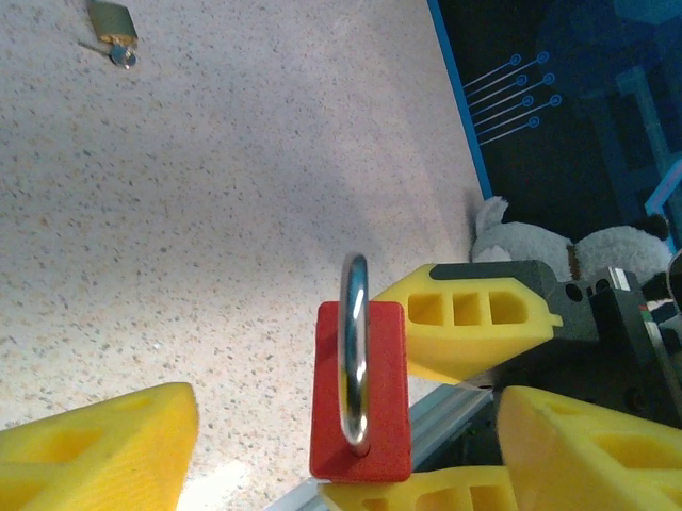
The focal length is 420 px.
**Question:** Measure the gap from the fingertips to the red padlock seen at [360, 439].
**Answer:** Something like 1.4 cm.

